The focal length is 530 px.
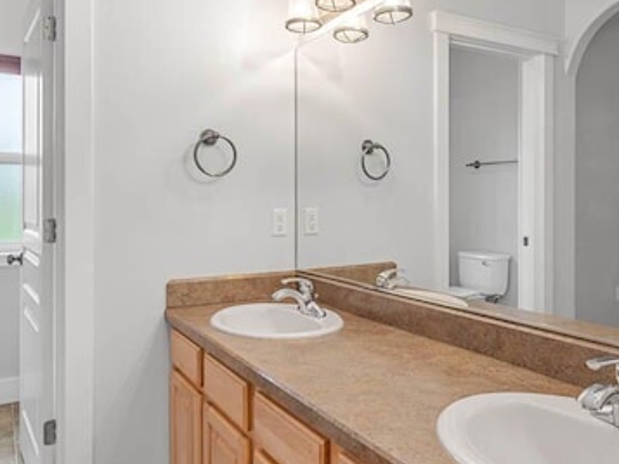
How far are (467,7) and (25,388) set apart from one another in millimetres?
2269

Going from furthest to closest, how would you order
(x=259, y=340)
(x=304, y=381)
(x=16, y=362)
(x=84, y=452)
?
(x=16, y=362), (x=84, y=452), (x=259, y=340), (x=304, y=381)

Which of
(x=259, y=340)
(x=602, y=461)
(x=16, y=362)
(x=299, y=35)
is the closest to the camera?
(x=602, y=461)

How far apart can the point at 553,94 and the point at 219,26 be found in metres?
1.29

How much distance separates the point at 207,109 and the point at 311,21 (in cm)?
53

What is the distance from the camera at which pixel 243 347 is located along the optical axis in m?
1.43

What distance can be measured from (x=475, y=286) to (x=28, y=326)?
1839 mm

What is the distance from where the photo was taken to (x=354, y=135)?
2056mm

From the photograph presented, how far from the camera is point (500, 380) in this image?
1.17 meters

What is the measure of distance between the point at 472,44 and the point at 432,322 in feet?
2.64

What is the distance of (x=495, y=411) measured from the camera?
3.17ft

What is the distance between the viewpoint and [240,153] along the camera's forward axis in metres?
2.12

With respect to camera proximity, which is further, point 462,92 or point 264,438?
point 462,92

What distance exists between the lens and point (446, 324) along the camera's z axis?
1.50 metres

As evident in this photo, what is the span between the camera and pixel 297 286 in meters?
2.18

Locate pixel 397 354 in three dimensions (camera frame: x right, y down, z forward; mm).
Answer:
(232, 325, 1383)

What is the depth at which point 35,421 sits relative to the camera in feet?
6.72

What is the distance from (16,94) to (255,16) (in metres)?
1.89

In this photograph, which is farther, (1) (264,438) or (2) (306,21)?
(2) (306,21)

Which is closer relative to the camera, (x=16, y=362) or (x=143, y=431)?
(x=143, y=431)

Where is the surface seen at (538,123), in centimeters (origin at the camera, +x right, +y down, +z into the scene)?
(58, -27, 136)

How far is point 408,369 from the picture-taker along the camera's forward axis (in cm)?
125

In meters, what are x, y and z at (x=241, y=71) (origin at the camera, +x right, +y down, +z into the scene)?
(-0.27, -0.63, 2.13)
